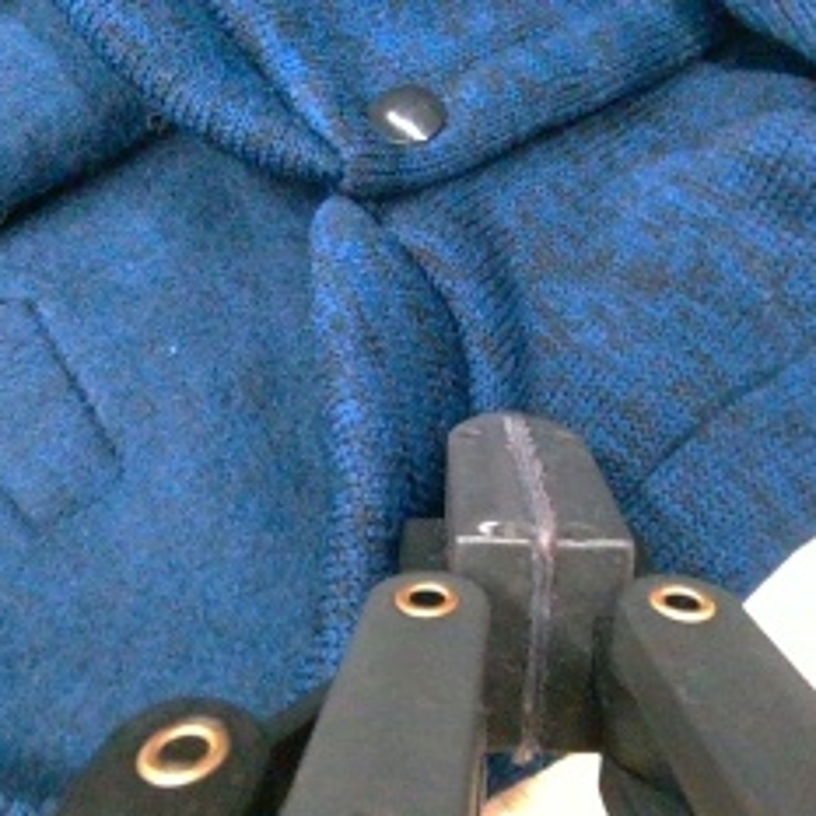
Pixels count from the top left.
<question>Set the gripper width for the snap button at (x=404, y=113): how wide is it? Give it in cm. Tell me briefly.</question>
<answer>Roughly 1.2 cm.</answer>
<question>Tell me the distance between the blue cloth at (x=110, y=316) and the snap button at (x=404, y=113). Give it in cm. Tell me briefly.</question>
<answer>Looks like 6.0 cm.</answer>
